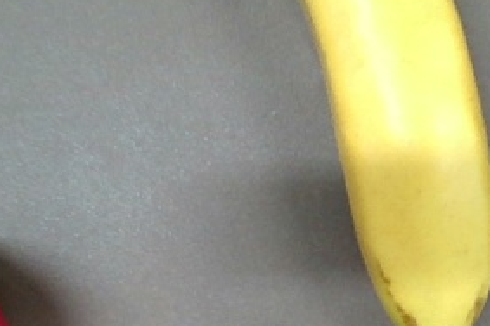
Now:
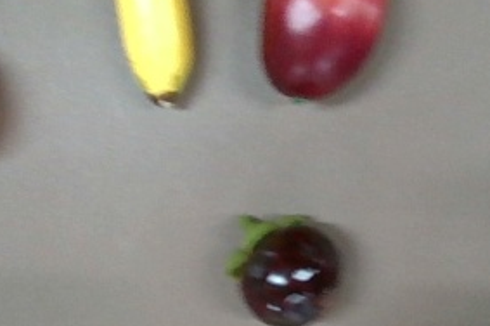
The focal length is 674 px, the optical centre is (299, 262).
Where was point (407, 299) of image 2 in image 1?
out of view
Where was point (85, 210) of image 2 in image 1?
out of view
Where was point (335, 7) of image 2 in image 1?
out of view
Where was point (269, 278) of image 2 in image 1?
out of view
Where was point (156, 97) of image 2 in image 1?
out of view
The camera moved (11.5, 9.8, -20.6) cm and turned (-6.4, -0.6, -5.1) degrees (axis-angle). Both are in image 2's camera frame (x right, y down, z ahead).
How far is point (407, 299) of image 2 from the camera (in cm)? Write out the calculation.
Match in image 1: out of view, so can't triangulate
Depth ≈ 41.2 cm
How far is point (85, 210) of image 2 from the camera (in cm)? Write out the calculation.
Match in image 1: out of view, so can't triangulate
Depth ≈ 41.8 cm
